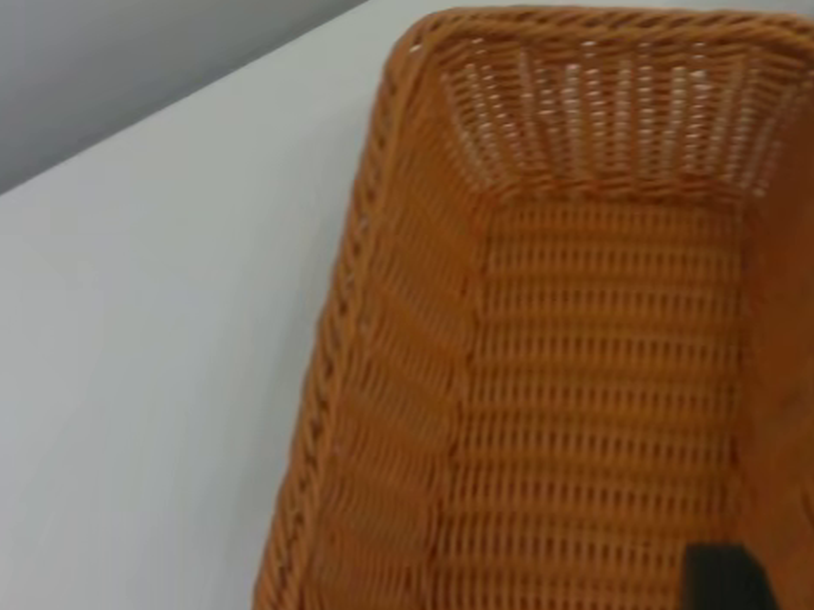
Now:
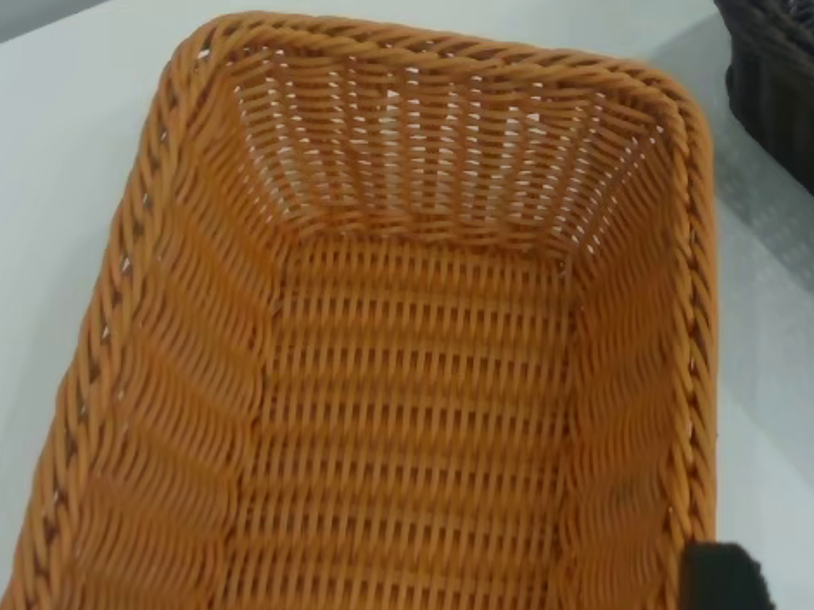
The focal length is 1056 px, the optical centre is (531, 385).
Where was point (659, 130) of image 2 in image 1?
[812, 74]
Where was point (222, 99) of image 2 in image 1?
[431, 85]
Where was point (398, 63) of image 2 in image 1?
[575, 39]
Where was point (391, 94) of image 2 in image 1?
[571, 67]
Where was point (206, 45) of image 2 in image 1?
[417, 41]
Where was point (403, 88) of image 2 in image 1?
[581, 61]
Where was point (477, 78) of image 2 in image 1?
[645, 44]
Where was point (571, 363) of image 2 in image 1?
[742, 295]
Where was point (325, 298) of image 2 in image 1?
[524, 251]
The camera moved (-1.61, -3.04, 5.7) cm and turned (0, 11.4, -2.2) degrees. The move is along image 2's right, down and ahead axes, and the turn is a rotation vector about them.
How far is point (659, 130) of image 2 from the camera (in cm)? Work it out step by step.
Same point in image 1: (812, 74)
Lens distortion: small
Corrected for the turn = (812, 74) rotated by (0, -11.4, 2.2) degrees = (607, 91)
Parallax in x = 607 - 659 = -52 px
Pixels from centre = 607 - 531 = 76 px
Depth = (focal length × move right - pixels from centre × move ahead) / parallax = (1056 × (-1.61) - 76 × 5.7) / (-52) = (-1700.16 - 433.2) / (-52) = -2133.36 / (-52) = 41.0 cm
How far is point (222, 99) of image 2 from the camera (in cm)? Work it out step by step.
Same point in image 1: (431, 85)
Lens distortion: small
Corrected for the turn = (431, 85) rotated by (0, -11.4, 2.2) degrees = (224, 65)
Parallax in y = 65 - 99 = -34 px
Pixels from centre = 65 - 385 = -320 px
Depth = (focal length × move down - pixels from centre × move ahead) / parallax = (1056 × (-3.04) - (-320) × 5.7) / (-34) = (-3210.24 - (-1824)) / (-34) = -1386.24 / (-34) = 40.8 cm
